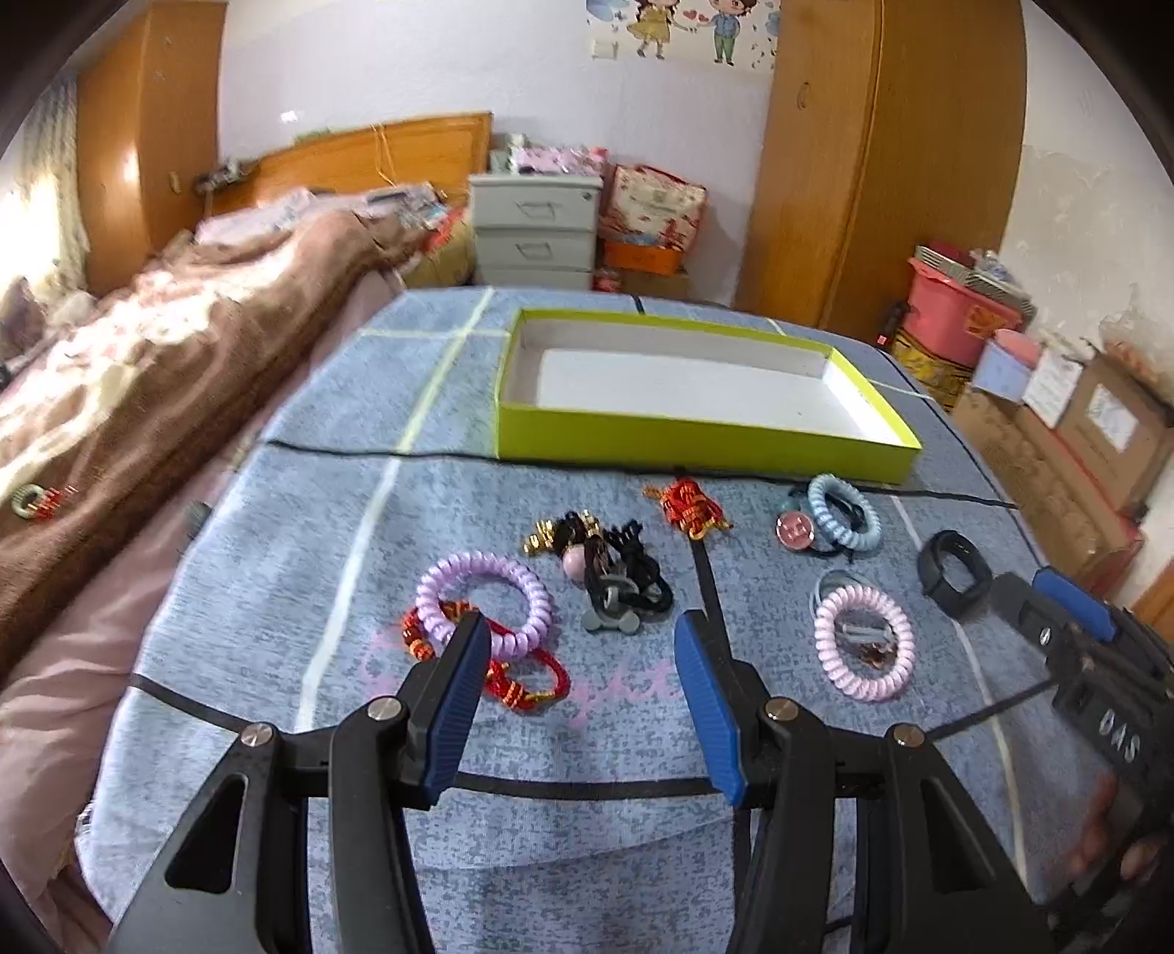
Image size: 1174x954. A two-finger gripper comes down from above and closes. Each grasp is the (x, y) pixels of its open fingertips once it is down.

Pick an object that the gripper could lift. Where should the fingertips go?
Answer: [[809, 584], [910, 707]]

